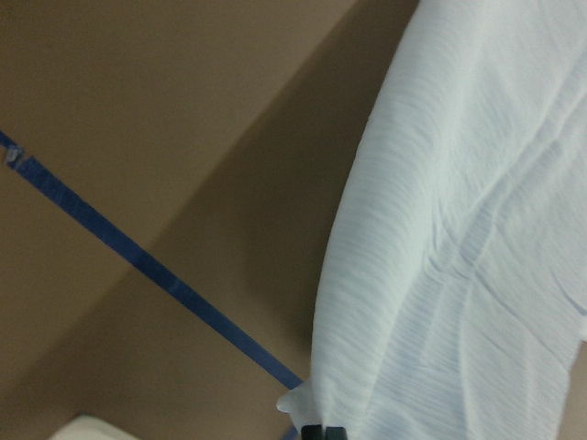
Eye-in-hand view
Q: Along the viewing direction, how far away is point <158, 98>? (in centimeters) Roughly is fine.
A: Roughly 22 cm from the viewpoint.
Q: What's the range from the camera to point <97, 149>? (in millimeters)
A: About 211 mm from the camera.
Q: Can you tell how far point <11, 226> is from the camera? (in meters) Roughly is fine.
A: 0.20 m, roughly.
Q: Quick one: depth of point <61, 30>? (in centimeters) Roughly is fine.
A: 20 cm from the camera.
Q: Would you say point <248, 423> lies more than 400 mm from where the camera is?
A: nope
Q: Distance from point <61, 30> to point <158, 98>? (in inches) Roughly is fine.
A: Estimated: 2 in.
